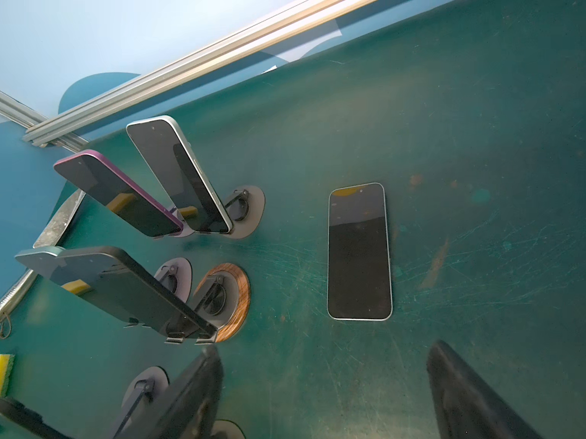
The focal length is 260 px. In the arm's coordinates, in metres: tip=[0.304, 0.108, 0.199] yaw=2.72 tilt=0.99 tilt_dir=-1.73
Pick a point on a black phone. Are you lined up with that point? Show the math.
Black phone: at (86, 169)
Where the gripper would land if lowered straight down: (390, 352)
Gap right in the picture ≈ -0.302 m
Gap up in the picture ≈ 0.179 m
Picture right, in the arm's axes = (cos(yaw), sin(yaw)) = (cos(2.72), sin(2.72)) = (-0.912, 0.409)
Picture up, in the arm's axes = (-sin(yaw), cos(yaw)) = (-0.409, -0.912)
Move = gap right × picture right + gap up × picture up = -0.302 × (-0.912, 0.409) + 0.179 × (-0.409, -0.912) = (0.202, -0.287) m
Goal = tip + move = (0.304, 0.108) + (0.202, -0.287) = (0.506, -0.179) m
Distance to move = √(0.202² + (-0.287)²) = 0.351 m
Lined up (within 0.02 m)? 0.351 ≥ 0.02, so no
